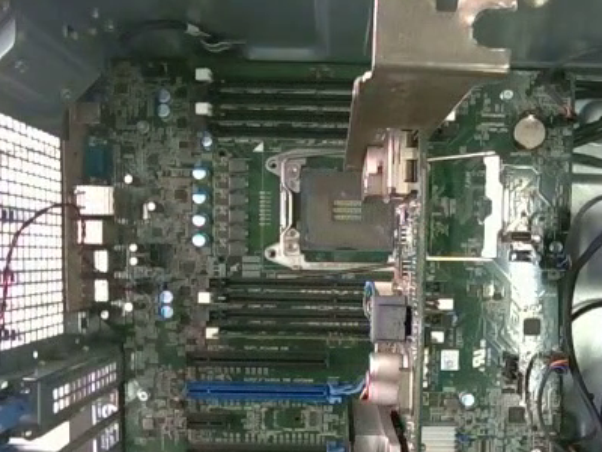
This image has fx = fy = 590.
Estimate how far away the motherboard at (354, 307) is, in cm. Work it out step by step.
Physical size ~ 28.6 cm
Edges: (107, 307), (556, 307)
Size in pixels = 556 - 107 = 449 px
Depth = focal length * physical size / size in pixels = 590 * 28.6 / 449 = 37.6 cm
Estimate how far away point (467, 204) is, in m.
0.374
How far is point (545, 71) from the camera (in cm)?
36.7
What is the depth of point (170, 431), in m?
0.385
